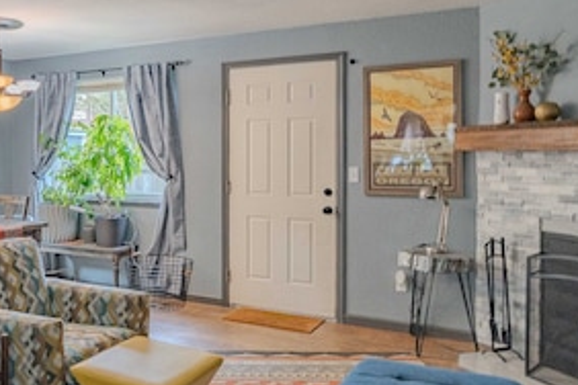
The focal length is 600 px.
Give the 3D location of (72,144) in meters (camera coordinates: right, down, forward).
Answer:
(-2.19, -0.49, 5.79)

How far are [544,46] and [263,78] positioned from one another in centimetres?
200

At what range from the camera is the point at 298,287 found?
202 inches

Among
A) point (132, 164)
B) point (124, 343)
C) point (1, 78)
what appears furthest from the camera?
point (132, 164)

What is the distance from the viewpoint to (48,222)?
17.8ft

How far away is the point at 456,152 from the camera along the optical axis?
4.65m

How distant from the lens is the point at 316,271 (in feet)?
16.7

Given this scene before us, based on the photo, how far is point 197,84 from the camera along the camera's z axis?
5323 millimetres

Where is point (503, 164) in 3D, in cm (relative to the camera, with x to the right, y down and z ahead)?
(131, -18, 433)

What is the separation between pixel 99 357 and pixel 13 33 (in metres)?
3.32

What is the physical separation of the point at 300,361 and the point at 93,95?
3407 millimetres

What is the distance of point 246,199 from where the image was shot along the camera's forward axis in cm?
526

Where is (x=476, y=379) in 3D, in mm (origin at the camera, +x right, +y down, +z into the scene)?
(676, 715, 2533)

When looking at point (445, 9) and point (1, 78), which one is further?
point (445, 9)

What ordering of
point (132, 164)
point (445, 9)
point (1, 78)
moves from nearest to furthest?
point (1, 78) < point (445, 9) < point (132, 164)

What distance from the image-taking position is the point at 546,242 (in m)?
4.13

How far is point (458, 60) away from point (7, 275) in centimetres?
340

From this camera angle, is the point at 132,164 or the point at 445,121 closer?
the point at 445,121

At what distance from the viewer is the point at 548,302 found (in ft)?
13.4

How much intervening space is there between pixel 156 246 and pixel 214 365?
2976mm

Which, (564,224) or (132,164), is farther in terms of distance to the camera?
(132,164)

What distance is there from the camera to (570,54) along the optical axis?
4.02 metres

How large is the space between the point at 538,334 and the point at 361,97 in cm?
199
